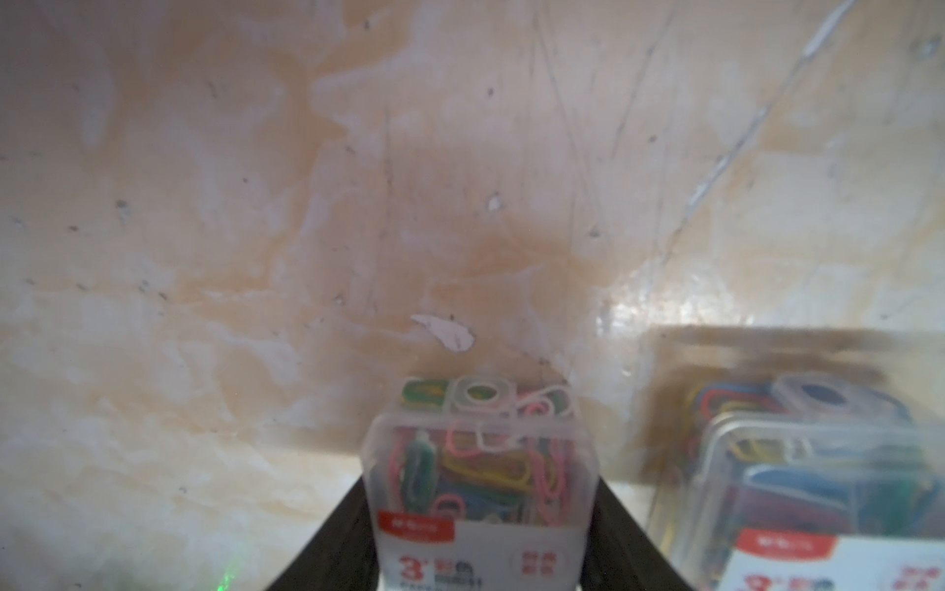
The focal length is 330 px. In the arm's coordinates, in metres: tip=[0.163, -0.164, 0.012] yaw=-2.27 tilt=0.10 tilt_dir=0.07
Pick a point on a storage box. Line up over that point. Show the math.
Storage box: at (805, 464)
Spot straight below the gripper: (476, 480)
Offset right in the image ~ 0.069 m
Offset up in the image ~ 0.025 m
Image right, in the arm's axes = (cos(yaw), sin(yaw)) = (cos(-2.27), sin(-2.27)) = (-0.644, -0.765)
Image up, in the arm's axes = (-sin(yaw), cos(yaw)) = (0.765, -0.644)
Move = offset right * image right + offset up * image up = 0.069 * (-0.644, -0.765) + 0.025 * (0.765, -0.644) = (-0.025, -0.069) m
New position = tip + move = (0.163, -0.164) + (-0.025, -0.069) = (0.138, -0.233) m
Distance to move = sqrt((-0.025)**2 + (-0.069)**2) = 0.073 m
Lined up before moving (within 0.02 m)? 0.073 >= 0.02, so no
